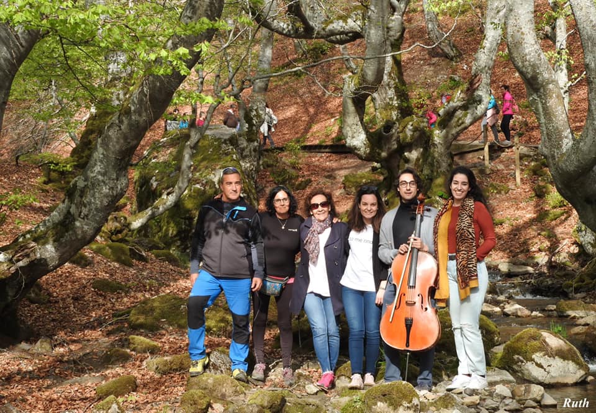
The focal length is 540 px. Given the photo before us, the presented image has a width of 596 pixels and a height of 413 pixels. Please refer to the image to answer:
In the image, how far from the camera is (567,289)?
10.1m

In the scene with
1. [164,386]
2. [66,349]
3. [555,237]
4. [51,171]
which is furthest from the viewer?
[51,171]

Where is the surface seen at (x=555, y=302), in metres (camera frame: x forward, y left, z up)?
(9.73, -4.61, -1.72)

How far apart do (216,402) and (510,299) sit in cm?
710

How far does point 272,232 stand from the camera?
5516mm

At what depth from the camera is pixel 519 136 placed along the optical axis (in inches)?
698

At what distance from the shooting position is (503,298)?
9.89m

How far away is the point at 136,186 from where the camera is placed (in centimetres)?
1447

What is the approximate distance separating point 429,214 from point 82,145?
42.4ft

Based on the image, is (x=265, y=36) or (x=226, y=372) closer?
(x=226, y=372)

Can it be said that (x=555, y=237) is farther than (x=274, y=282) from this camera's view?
Yes

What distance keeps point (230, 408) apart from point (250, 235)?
65.3 inches

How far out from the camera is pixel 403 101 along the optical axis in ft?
42.5

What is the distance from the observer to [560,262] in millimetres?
11586

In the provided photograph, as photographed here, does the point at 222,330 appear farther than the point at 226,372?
Yes

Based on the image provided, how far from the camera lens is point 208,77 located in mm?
26594

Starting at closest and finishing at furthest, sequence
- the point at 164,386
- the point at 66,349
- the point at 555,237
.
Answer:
the point at 164,386 < the point at 66,349 < the point at 555,237

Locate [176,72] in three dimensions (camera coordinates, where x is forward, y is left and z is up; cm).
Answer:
(582, 131, 143)

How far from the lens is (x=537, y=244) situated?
12.8 meters

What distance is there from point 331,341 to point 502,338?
310cm

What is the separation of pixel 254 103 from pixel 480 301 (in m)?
11.0

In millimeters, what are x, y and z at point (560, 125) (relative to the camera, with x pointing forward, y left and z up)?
(5918, -2865, 883)

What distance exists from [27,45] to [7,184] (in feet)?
33.0
